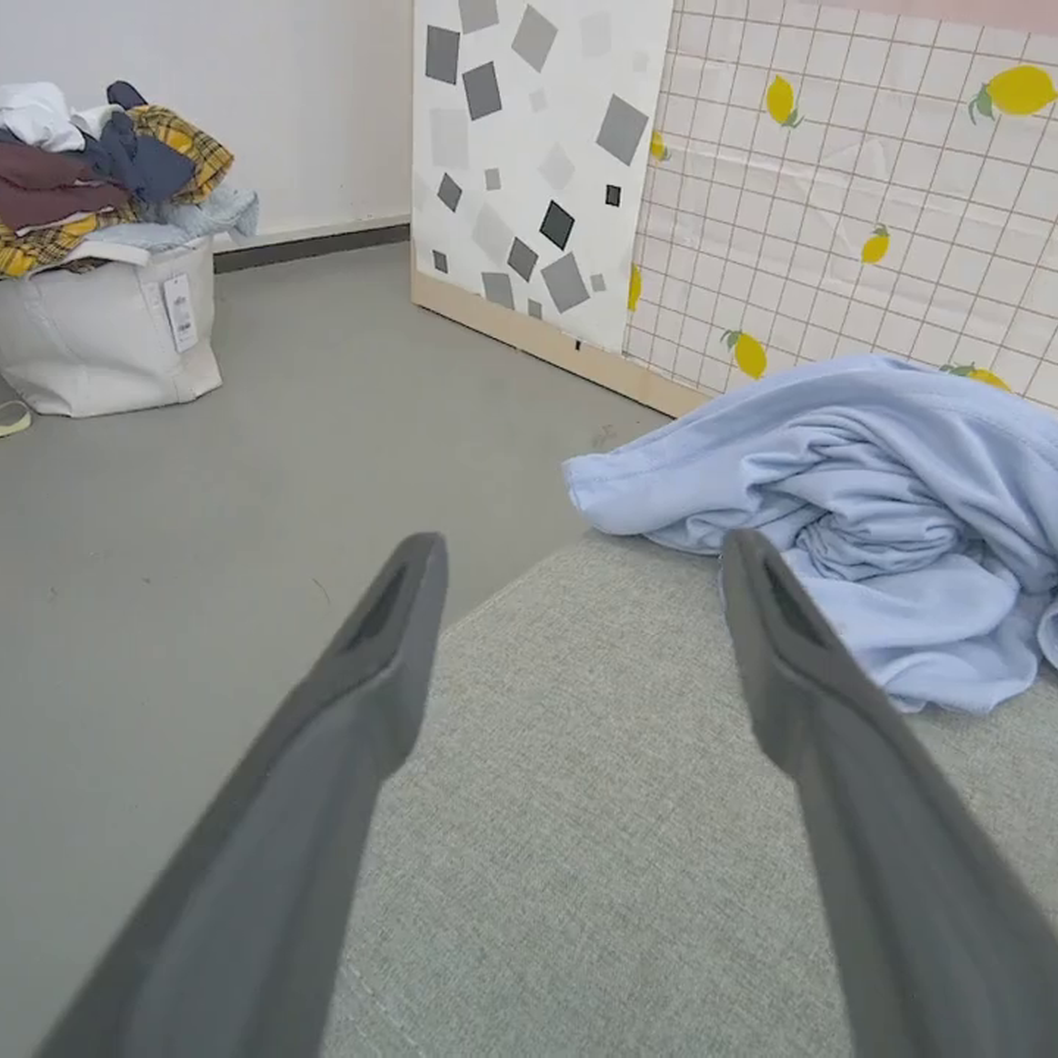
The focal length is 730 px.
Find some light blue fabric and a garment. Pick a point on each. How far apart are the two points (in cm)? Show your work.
Light blue fabric: at (966, 531), depth ≈ 30.2 cm
Garment: at (38, 185), depth ≈ 92.0 cm
Difference across the image ≈ 94.0 cm
Depth difference = 92.0 − 30.2 = 61.8 cm
Distance = √(difference across the image² + depth difference²) = √(94.0² + 61.8²) = 112.5 cm
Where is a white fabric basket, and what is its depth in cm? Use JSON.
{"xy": [71, 328], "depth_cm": 103.8}
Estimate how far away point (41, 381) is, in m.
1.105
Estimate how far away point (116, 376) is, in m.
1.113
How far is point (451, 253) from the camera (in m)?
1.459
